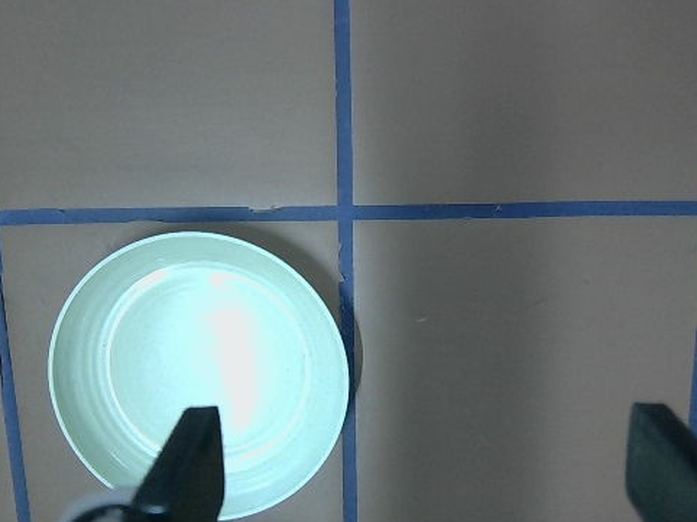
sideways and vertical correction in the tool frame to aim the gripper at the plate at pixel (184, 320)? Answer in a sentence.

The gripper should go 5.7 inches to the left and 2.4 inches down.

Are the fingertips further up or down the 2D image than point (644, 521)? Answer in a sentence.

In the 2D image, the fingertips appear further up.

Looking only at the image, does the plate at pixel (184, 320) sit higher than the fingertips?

Yes.

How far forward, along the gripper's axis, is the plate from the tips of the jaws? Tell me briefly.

11.2 inches forward.

